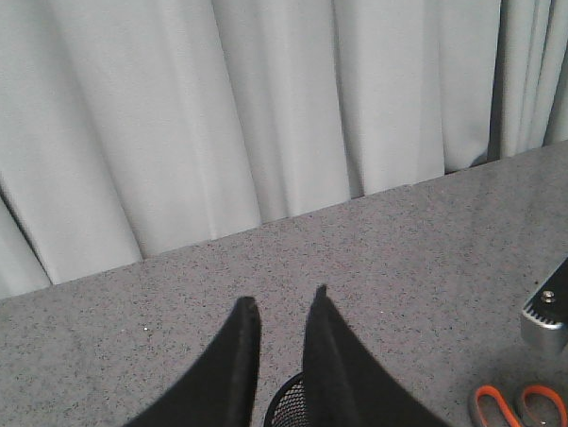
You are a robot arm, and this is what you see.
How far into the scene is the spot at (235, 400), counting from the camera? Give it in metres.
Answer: About 0.071 m.
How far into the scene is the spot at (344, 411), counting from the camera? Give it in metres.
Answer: About 0.069 m.
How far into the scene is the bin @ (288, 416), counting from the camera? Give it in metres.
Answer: About 0.311 m.
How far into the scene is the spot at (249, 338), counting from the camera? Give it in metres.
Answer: About 0.090 m.
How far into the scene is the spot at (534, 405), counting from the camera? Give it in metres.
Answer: About 0.389 m.
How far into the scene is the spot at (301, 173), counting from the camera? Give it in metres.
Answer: About 0.601 m.
